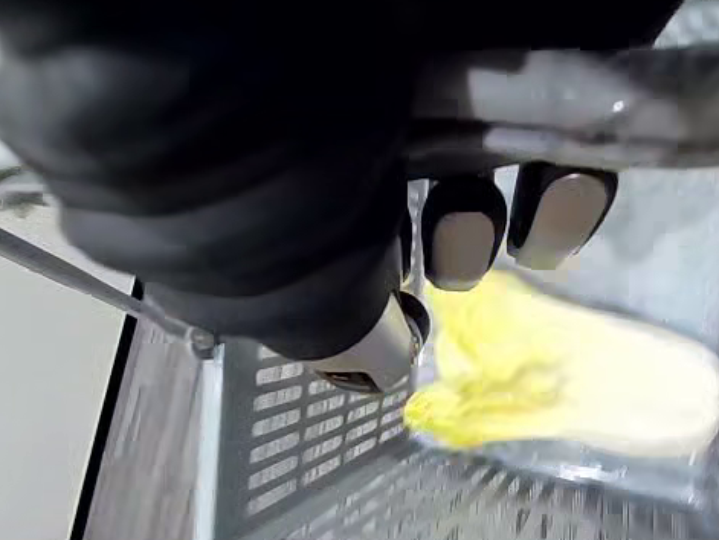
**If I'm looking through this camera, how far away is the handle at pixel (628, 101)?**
Close to 5.9 cm.

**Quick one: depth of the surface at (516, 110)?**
I'd say 6.4 cm.

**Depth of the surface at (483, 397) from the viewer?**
The surface at (483, 397) sits about 31.9 cm away.

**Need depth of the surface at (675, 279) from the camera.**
Its depth is about 28.1 cm.

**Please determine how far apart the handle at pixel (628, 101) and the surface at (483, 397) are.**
It comes to 28.8 cm.

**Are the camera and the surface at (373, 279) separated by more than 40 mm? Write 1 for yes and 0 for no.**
1

